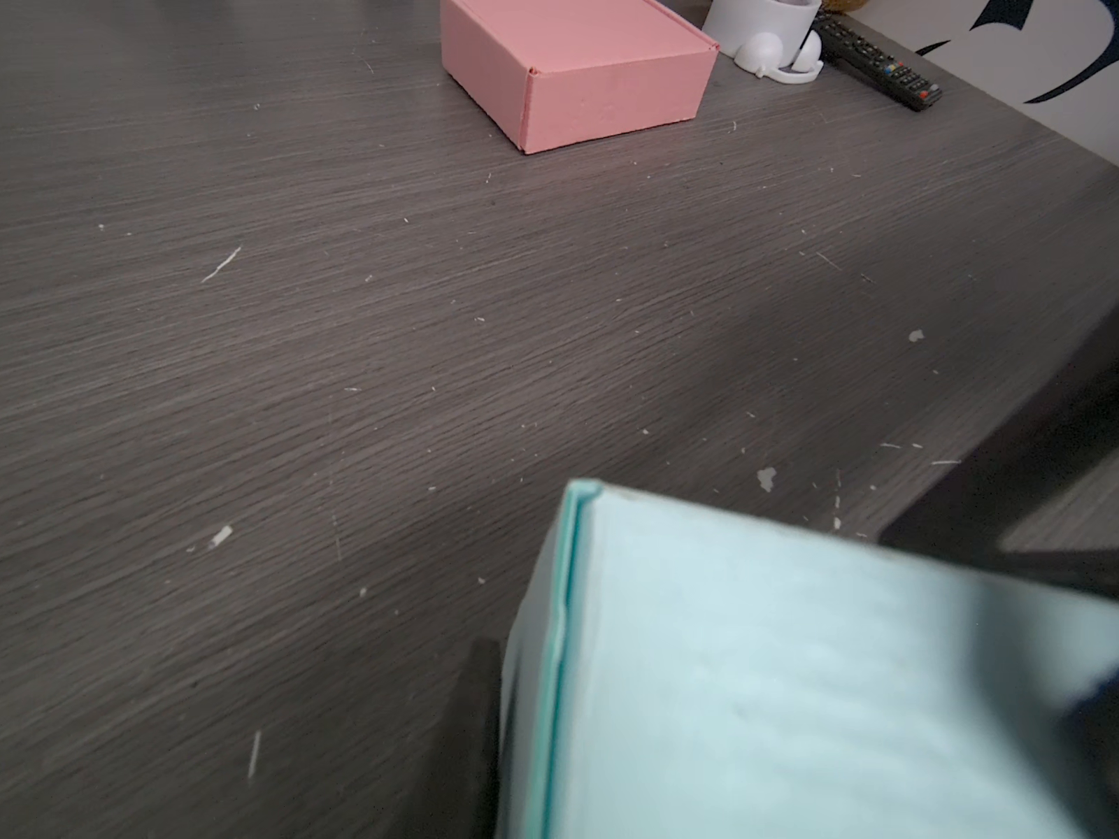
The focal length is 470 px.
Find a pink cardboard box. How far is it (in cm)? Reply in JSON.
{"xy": [575, 71], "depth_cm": 26.0}
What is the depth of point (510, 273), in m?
0.224
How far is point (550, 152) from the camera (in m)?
0.289
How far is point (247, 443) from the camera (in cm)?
16.0
